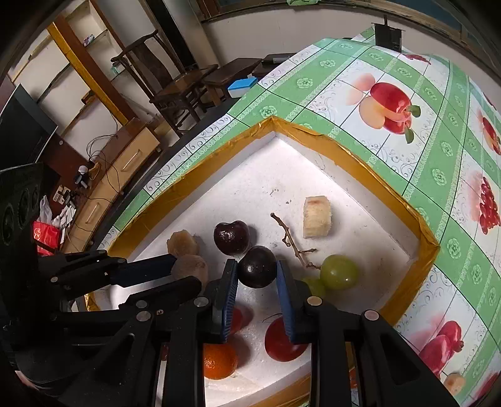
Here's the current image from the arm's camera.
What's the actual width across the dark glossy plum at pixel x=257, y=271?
0.024 m
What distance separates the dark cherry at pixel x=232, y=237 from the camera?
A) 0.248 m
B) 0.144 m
B
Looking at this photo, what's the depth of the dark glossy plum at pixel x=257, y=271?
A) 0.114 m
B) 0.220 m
A
